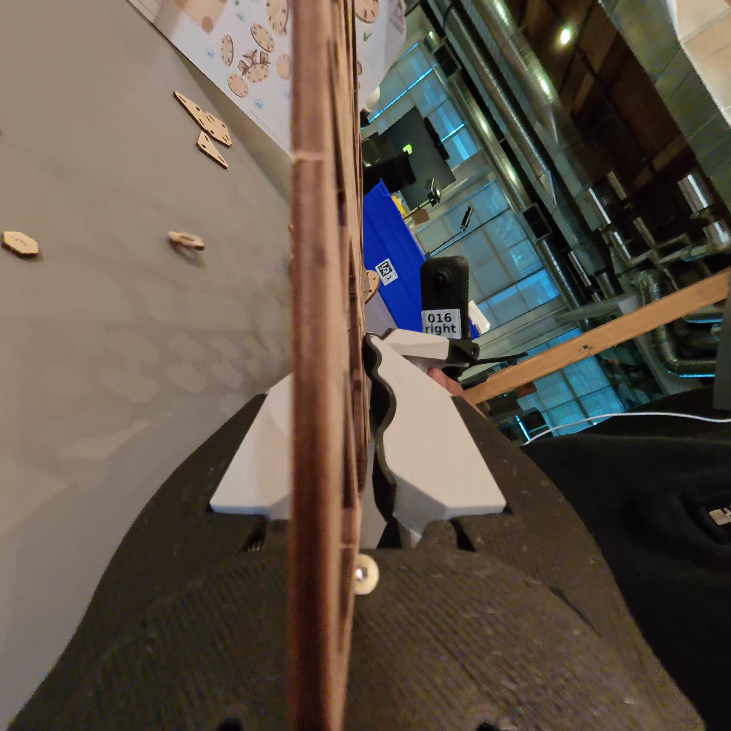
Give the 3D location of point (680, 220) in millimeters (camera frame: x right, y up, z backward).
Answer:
(3211, 1478, -3130)

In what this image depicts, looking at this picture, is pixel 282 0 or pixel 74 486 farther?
pixel 282 0

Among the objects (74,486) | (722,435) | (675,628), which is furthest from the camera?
(722,435)

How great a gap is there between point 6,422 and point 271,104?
1.119ft

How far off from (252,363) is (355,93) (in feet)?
0.431

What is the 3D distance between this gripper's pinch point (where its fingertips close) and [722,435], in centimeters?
31.9

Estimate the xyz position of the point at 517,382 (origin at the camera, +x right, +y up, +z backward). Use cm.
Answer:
(137.0, -15.2, -275.5)

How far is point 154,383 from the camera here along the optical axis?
120mm

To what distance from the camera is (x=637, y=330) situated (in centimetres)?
245.3

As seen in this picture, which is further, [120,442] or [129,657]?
[120,442]

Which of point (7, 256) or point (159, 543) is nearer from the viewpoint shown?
point (159, 543)

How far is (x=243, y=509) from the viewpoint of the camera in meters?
0.064

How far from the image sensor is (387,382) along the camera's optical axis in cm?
10.1

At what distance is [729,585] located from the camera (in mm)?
169

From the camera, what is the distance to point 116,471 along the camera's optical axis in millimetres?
95

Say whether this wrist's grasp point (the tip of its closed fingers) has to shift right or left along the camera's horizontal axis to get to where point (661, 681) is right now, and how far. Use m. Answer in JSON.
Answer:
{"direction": "right", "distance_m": 0.041}

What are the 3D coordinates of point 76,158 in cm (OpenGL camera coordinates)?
(-12.9, 9.2, -13.6)

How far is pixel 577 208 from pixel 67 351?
598.0 centimetres

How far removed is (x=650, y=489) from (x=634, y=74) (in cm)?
452.9

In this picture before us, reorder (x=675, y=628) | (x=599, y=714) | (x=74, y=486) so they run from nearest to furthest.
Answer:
(x=599, y=714), (x=74, y=486), (x=675, y=628)

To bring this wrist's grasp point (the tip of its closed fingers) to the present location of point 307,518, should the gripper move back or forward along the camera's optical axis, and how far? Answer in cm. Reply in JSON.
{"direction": "back", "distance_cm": 11.1}

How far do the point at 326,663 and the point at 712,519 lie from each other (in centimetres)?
29.4

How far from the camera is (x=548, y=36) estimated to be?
367.7cm

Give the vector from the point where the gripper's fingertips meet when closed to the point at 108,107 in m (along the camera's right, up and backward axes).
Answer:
(-0.143, 0.129, -0.018)

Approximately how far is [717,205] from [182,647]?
3.612 metres

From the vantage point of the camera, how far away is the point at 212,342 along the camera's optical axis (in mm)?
156

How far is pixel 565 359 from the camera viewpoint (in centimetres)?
263.1
